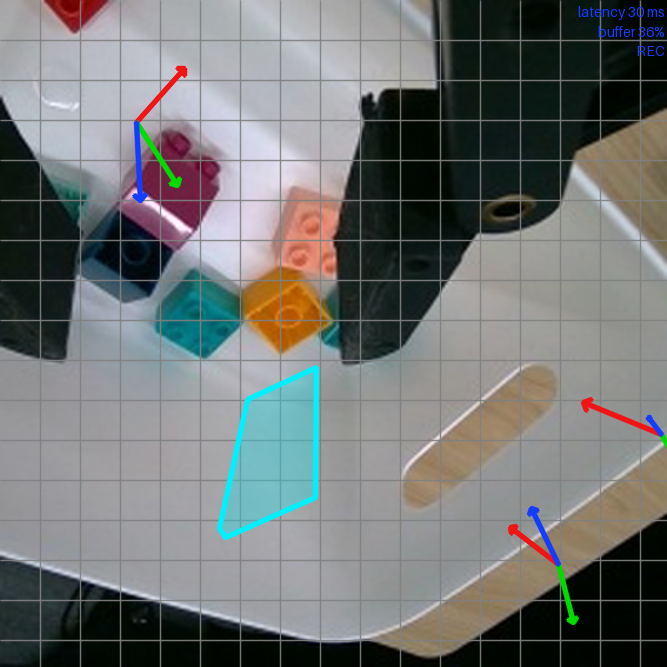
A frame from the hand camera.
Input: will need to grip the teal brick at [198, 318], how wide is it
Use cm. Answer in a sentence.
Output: I'd estimate 3.6 centimetres.
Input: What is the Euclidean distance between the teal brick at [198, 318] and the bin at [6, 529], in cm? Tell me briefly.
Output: Somewhere around 13.0 centimetres.
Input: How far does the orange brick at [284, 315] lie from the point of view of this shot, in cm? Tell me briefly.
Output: Close to 29.7 centimetres.
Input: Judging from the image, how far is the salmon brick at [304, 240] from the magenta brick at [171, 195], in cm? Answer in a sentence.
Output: They're about 6.3 centimetres apart.
